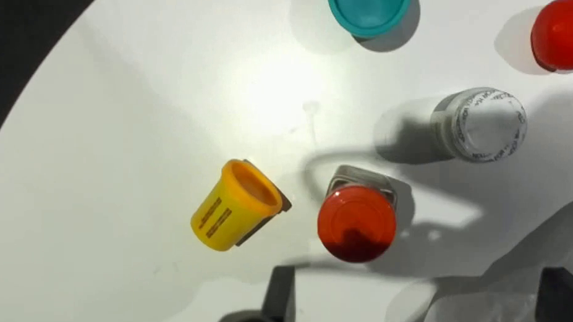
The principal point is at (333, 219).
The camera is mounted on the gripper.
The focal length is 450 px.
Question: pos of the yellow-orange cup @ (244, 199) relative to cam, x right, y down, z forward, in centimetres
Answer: (-6.0, -1.4, 31.0)

